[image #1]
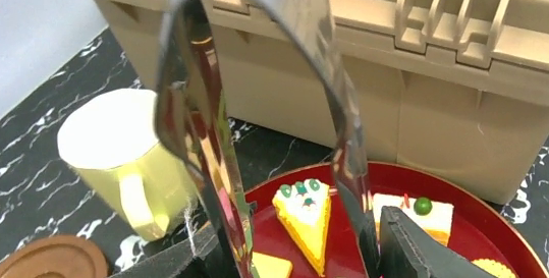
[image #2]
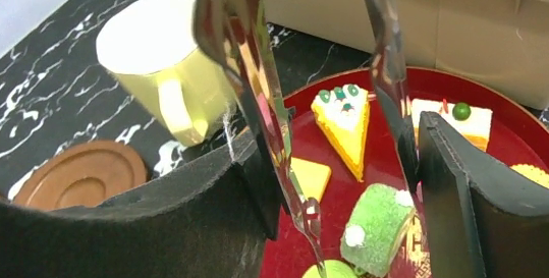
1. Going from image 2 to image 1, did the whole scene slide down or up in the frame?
Down.
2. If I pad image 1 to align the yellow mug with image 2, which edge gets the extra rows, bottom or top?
Bottom.
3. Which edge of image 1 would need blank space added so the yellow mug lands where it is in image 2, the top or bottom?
Bottom.
